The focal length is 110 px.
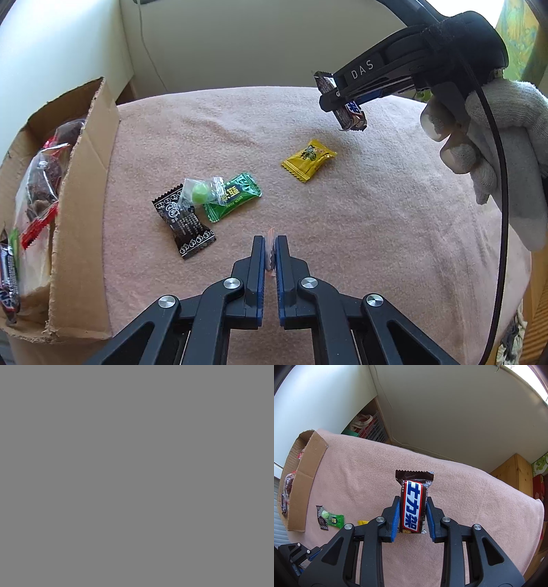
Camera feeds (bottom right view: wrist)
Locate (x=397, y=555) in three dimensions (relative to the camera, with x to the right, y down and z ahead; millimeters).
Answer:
(-21, 123, 118)

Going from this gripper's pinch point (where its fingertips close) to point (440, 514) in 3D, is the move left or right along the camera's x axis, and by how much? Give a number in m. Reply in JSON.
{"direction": "right", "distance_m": 0.024}

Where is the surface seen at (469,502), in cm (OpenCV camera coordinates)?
(8.7, 4.4, 13.6)

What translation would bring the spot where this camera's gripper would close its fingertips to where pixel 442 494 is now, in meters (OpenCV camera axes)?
(0.044, -0.005, 0.018)

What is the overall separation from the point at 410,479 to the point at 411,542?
0.304 feet

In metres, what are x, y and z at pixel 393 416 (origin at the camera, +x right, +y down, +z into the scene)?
(-0.124, -0.382, 0.642)

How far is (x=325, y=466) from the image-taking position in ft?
0.612

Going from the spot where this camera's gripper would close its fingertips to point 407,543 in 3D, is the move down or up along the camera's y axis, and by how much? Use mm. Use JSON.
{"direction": "down", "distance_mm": 64}

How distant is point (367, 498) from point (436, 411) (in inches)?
20.77

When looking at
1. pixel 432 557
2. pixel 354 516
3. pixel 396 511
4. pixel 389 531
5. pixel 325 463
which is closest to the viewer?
pixel 389 531

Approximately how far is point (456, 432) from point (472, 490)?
1.705 feet

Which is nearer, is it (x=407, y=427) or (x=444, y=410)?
(x=444, y=410)

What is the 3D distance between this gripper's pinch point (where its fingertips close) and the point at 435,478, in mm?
51

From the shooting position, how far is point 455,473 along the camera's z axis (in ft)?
0.511

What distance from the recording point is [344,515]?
14.5 cm

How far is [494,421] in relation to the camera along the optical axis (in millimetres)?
356

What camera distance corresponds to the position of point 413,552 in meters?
0.119

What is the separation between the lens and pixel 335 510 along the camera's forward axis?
14.8 cm

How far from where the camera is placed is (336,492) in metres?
0.161

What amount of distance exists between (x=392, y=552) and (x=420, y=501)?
0.098m

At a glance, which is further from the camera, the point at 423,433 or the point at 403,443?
the point at 403,443

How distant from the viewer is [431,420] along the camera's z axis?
0.550 m

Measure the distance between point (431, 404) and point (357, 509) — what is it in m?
0.540

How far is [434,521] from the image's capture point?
0.077 meters

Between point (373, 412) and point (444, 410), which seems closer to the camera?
point (444, 410)

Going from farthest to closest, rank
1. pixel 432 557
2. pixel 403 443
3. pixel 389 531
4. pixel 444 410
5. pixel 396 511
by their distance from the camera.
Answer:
1. pixel 403 443
2. pixel 444 410
3. pixel 432 557
4. pixel 396 511
5. pixel 389 531

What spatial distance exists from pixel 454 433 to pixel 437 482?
531 mm
